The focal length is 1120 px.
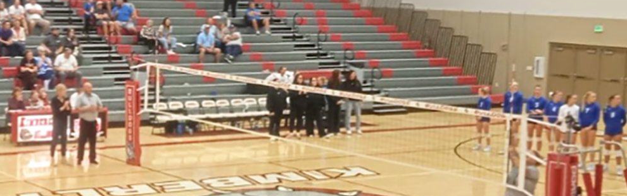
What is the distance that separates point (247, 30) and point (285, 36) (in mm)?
1299

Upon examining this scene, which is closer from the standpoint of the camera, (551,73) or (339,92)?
(339,92)

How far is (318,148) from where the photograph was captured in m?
24.8

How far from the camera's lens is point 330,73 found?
108ft

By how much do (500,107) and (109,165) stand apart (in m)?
17.1

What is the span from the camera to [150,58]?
30.7 metres

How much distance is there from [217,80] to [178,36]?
101 inches

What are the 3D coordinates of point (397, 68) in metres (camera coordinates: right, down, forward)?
(2.67, -0.95, 36.21)

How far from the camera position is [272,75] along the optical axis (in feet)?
90.4

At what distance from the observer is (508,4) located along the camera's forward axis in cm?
3654

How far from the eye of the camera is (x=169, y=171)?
810 inches

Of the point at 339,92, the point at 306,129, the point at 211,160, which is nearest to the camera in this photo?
the point at 339,92

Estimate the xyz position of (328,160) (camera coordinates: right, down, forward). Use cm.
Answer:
(29, 126, 2255)

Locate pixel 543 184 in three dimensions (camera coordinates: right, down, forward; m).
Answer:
(4.11, 1.55, 20.52)

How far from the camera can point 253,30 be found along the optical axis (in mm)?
35106

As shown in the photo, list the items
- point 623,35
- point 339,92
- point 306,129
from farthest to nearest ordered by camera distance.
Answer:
point 623,35, point 306,129, point 339,92

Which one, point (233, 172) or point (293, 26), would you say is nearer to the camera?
point (233, 172)

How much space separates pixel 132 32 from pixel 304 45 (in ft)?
19.4

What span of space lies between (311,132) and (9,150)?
23.6 feet

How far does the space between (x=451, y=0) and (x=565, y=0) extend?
15.3ft

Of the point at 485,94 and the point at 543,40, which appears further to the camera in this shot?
the point at 543,40

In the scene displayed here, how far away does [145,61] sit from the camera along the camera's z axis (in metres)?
30.6

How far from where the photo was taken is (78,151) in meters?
20.9
